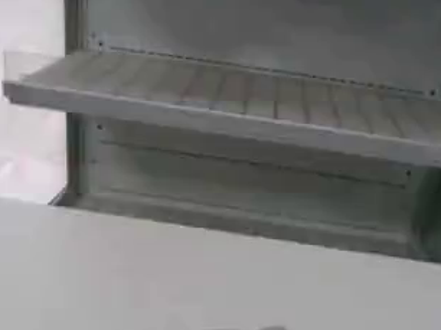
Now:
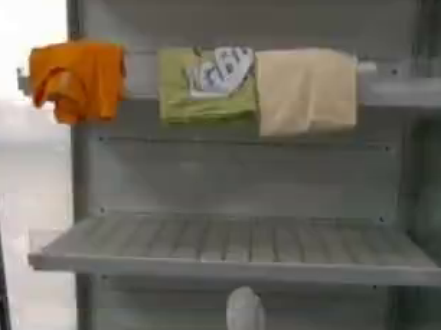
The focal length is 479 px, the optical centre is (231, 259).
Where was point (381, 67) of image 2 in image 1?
out of view
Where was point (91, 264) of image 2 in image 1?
[81, 102]
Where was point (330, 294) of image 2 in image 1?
[357, 175]
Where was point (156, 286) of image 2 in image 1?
[158, 143]
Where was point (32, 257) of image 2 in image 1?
[7, 85]
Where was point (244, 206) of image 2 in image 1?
[271, 56]
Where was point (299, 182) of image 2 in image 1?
[343, 32]
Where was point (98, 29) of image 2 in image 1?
out of view
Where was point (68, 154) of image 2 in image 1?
out of view
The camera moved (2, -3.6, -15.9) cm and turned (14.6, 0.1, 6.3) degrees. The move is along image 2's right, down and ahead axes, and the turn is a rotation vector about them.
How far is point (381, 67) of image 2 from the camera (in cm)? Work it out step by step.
Match in image 1: out of view, so can't triangulate
Depth by eye ≈ 126.5 cm
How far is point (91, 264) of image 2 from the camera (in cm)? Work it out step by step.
Match in image 1: (81, 102)
Lens distortion: small
Without the rotation = (81, 102) rotated by (-14.6, -0.1, -6.3) degrees = (78, 245)
Parallax in y = 245 − 264 = -19 px
Pixels from centre = 245 − 259 = -14 px
Depth = (focal length × move down − pixels from centre × move ahead) / parallax = (479 × (-3.6) − (-14) × (-15.9)) / (-19) = (-1724.4 − 222.6) / (-19) = -1947 / (-19) = 102.5 cm
